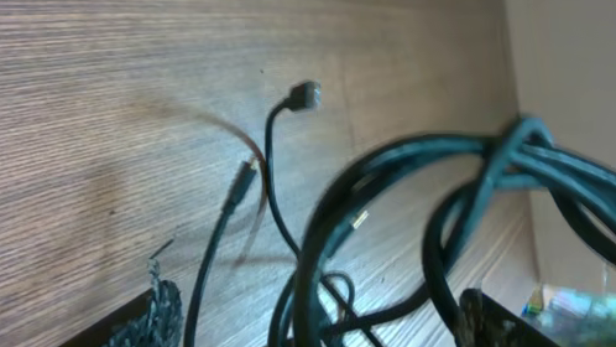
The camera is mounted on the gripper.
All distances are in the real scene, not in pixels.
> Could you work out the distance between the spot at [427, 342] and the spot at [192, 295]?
Roughly 32.5 cm.
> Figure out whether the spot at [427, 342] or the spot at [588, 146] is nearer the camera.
The spot at [427, 342].
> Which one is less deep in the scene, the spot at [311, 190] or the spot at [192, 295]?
The spot at [192, 295].
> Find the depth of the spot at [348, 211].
Roughly 10.8 cm.
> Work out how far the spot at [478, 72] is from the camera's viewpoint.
Roughly 58.3 cm.
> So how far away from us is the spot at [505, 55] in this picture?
Roughly 65.9 cm.
